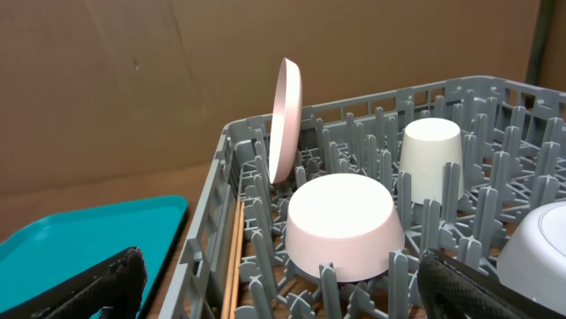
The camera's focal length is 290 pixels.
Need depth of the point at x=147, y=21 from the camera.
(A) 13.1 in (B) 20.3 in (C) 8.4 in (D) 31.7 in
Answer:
(B)
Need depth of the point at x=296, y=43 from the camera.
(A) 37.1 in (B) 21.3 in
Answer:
(B)
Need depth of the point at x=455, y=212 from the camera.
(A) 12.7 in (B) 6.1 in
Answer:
(A)
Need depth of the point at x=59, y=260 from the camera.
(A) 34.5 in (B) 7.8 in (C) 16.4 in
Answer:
(C)
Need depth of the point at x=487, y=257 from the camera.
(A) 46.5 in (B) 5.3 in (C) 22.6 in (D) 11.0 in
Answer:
(D)
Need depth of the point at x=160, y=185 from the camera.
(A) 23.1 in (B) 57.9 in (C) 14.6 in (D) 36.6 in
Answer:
(A)
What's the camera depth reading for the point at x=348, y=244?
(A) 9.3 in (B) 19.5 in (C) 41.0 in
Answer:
(A)
